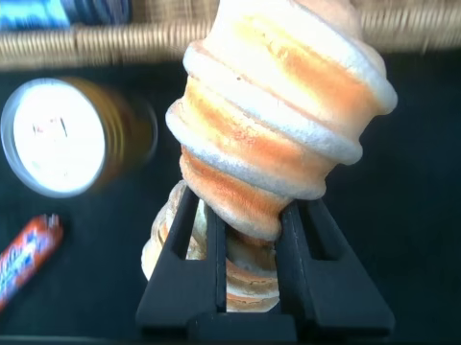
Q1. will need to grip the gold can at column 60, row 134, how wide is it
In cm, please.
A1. 6.4 cm

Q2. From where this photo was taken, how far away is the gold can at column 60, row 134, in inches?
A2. 6.6 in

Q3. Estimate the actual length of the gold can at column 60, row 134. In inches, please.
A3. 4.0 in

